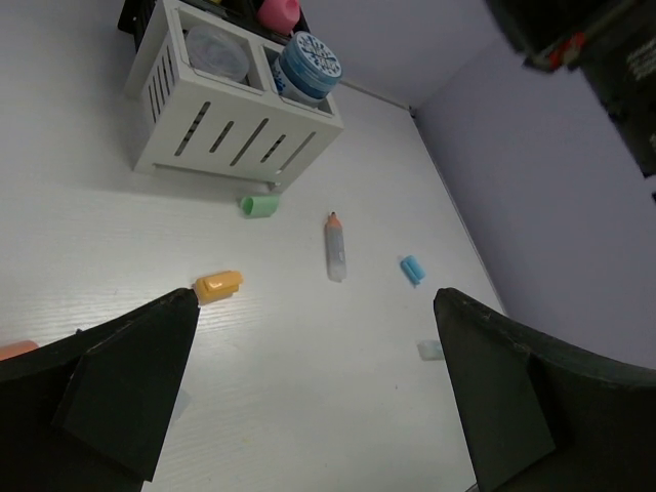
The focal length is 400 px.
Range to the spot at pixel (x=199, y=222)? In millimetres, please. ~424 millimetres
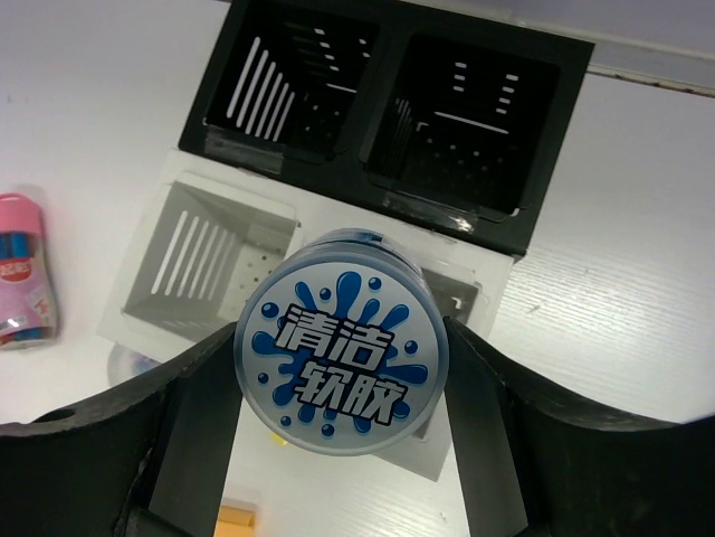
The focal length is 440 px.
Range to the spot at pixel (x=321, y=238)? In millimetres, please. ~149 millimetres
